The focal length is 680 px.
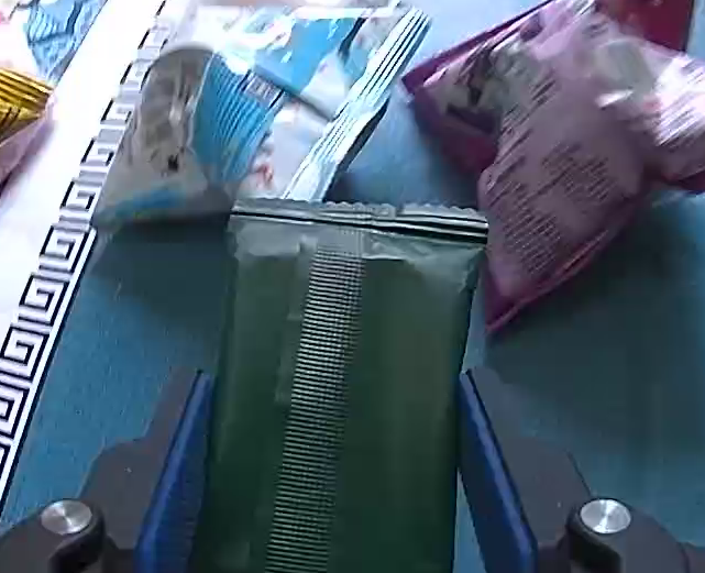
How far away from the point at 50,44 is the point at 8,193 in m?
0.099

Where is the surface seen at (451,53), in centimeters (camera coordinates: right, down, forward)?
(4.1, -9.5, 26.4)

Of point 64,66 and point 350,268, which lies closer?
point 350,268

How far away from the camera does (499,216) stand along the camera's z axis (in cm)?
21.7

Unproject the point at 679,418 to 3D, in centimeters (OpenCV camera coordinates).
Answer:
(11.3, 4.8, 21.2)

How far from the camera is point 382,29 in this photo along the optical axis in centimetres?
23.9

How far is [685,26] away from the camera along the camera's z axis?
0.212m

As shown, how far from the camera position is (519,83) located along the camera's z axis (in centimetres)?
20.5

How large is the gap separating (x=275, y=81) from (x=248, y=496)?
146 mm

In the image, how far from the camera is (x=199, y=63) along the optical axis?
0.710 feet

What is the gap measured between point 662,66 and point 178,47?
165 millimetres

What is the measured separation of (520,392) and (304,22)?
152mm

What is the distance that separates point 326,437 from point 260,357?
1.8 centimetres

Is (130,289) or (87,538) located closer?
(87,538)

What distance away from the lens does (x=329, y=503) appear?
10.7 centimetres

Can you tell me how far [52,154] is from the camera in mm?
292

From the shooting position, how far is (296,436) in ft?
0.363

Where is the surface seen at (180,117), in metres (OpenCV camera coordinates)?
(-0.059, -0.058, 0.221)

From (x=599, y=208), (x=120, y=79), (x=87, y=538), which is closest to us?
(x=87, y=538)

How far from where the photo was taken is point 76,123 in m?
0.299

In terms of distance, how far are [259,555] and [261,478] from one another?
0.013m

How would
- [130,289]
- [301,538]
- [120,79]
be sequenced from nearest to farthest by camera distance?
[301,538], [130,289], [120,79]

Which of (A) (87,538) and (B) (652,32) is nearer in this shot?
(A) (87,538)
